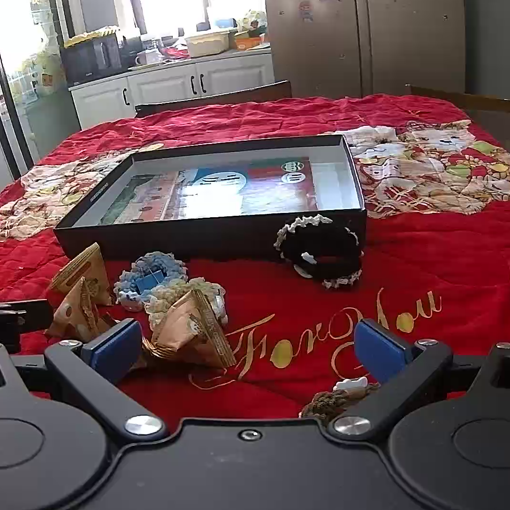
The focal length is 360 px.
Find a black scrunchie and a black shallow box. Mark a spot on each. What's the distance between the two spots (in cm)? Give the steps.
Black scrunchie: pixel (324, 250), depth: about 30.0 cm
Black shallow box: pixel (237, 235), depth: about 31.6 cm
Offset in the image plane: about 7.6 cm
Depth offset = 31.6 - 30.0 = 1.6 cm
Straight-line distance = sqrt(offset in the image plane^2 + depth offset^2) = sqrt(7.6^2 + 1.6^2) = 7.8 cm
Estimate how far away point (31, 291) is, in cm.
32.7
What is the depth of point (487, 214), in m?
0.33
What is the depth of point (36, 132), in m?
1.94
